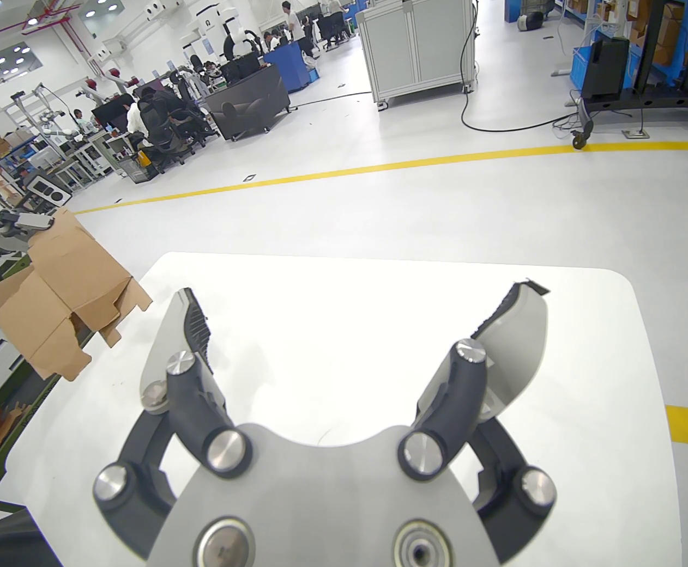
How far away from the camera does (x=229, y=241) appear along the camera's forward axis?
1.824 m

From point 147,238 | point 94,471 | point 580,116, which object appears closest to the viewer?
point 94,471

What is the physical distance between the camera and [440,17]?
6.489ft

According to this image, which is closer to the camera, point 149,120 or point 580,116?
point 580,116

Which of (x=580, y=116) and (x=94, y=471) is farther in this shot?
(x=580, y=116)

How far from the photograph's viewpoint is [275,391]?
15.15 inches

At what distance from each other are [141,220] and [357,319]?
3074mm

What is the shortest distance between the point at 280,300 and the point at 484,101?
8.842ft

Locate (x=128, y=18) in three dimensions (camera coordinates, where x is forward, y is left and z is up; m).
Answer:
(4.442, 4.528, 5.561)

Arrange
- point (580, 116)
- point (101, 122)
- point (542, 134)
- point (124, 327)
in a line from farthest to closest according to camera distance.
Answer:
point (101, 122) > point (542, 134) > point (580, 116) > point (124, 327)

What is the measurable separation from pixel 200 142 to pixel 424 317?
417.0 cm

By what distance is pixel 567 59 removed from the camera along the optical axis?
2270 millimetres

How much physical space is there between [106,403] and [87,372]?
0.428 ft

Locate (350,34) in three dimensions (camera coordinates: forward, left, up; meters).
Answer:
(4.927, -0.133, 5.211)

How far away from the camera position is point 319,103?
3356 mm

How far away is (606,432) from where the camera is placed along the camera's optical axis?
243 millimetres

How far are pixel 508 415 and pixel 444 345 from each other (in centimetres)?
10.3

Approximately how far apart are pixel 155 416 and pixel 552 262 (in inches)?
52.87

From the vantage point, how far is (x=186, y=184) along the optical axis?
2.794 m

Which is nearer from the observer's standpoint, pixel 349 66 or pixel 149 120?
pixel 149 120

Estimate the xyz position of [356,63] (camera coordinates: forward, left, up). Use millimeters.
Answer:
(4223, -222, 3855)

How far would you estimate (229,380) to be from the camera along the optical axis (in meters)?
0.420

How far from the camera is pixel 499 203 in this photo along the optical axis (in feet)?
4.369
